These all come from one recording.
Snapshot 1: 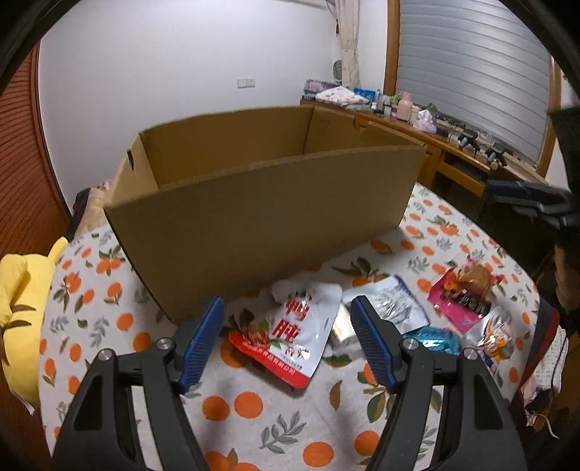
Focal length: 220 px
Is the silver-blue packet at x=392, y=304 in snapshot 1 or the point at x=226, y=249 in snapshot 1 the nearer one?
The point at x=226, y=249 in snapshot 1.
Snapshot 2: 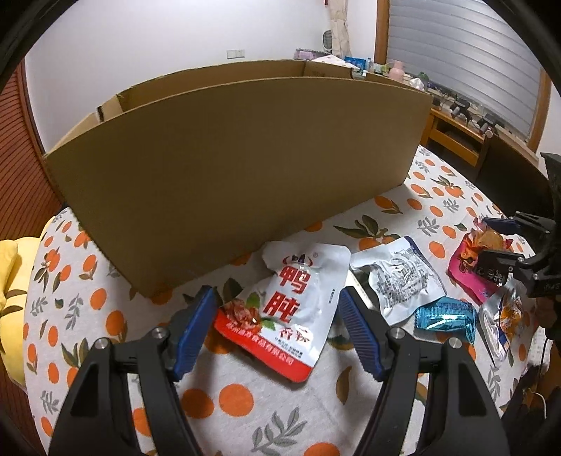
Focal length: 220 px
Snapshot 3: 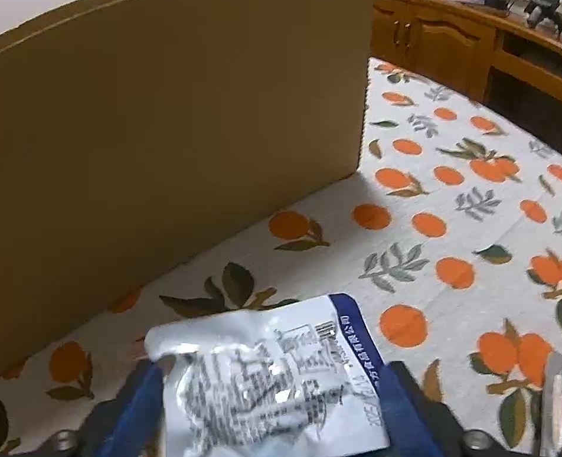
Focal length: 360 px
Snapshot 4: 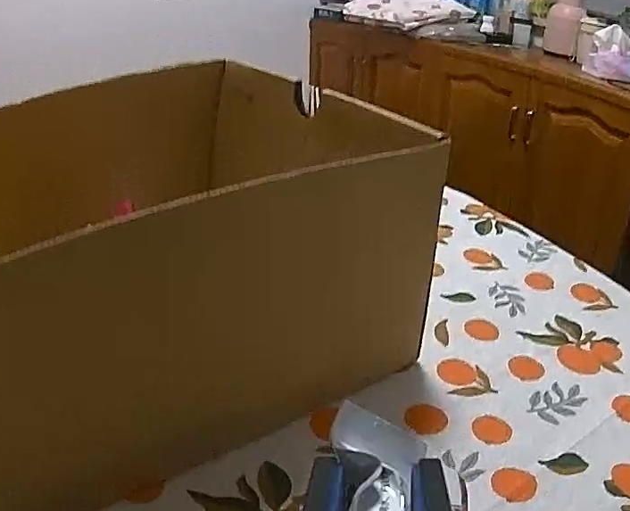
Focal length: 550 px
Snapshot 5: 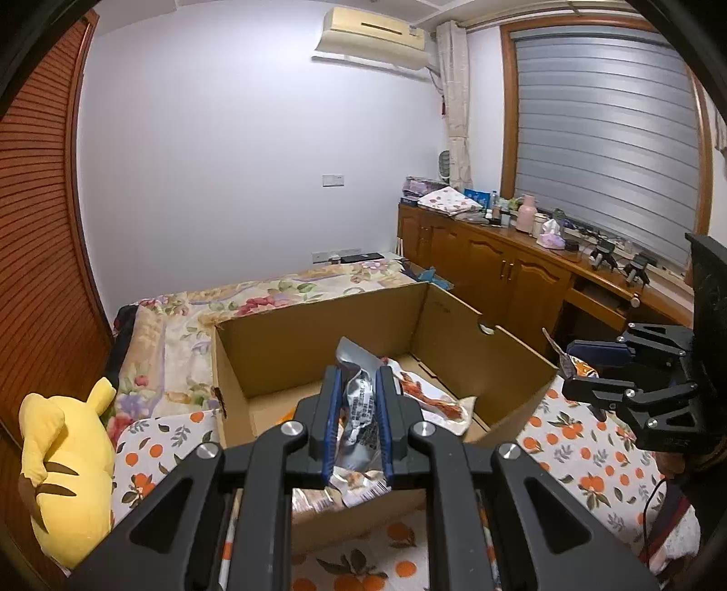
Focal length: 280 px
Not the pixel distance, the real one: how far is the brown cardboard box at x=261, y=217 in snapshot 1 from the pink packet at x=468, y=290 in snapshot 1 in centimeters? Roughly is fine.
22 centimeters.
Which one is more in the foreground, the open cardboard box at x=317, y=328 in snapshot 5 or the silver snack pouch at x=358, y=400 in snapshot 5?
The silver snack pouch.
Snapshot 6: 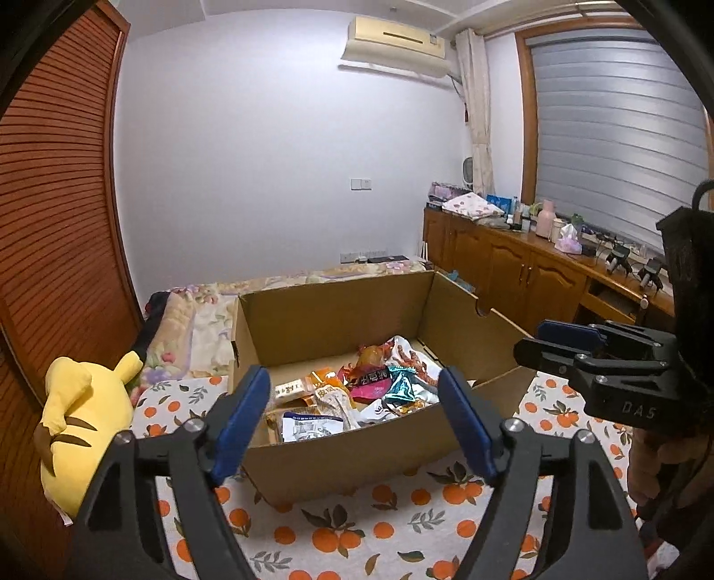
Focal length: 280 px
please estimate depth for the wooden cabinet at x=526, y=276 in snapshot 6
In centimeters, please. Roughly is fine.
134 centimeters.
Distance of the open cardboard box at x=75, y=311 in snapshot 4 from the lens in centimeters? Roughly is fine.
16 centimeters.
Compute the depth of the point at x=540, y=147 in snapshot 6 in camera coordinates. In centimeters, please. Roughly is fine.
141 centimeters.
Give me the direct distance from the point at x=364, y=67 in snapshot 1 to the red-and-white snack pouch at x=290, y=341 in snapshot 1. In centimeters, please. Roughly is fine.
232 centimeters.
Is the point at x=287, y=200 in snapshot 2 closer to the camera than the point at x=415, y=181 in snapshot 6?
Yes.
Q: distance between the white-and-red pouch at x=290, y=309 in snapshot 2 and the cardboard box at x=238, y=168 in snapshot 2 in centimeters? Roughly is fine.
8 centimeters.
